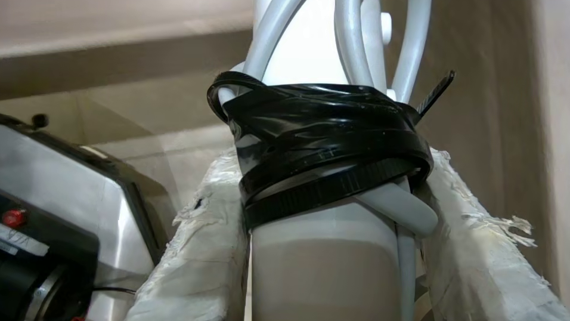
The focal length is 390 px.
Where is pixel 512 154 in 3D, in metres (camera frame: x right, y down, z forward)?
(0.192, -0.005, 0.313)

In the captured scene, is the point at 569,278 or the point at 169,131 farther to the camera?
the point at 169,131

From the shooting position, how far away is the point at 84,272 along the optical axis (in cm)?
60.8

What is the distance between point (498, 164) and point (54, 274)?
25.76 inches

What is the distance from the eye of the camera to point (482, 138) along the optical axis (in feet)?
1.152

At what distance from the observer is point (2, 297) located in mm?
613

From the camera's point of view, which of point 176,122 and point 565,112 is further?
point 176,122

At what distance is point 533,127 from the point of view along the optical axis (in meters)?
0.288

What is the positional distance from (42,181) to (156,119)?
250 mm

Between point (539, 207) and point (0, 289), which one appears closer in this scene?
point (539, 207)

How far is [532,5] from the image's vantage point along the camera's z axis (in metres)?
0.283

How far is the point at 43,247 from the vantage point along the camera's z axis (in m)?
0.601

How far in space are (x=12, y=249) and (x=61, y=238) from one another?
0.082 metres

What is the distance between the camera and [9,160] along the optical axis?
0.591 metres

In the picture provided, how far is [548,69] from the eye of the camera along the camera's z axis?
0.283 metres

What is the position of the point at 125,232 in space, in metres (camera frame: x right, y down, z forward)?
(-0.255, 0.116, 0.611)

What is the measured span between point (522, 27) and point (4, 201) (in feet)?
2.311
